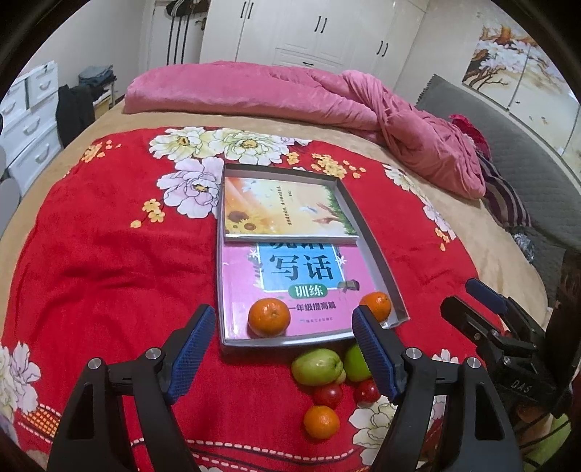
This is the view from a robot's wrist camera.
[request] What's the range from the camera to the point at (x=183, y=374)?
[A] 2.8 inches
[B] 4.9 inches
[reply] A
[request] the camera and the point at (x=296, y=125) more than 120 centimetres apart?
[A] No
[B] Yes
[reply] A
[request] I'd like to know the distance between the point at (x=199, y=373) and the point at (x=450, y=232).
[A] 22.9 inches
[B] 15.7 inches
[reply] A
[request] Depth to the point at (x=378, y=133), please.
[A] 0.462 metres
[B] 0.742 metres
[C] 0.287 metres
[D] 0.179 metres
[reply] B
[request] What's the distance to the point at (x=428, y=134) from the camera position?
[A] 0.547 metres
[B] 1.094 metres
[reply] A
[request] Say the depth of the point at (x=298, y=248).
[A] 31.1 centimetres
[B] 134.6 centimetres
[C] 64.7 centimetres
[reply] A
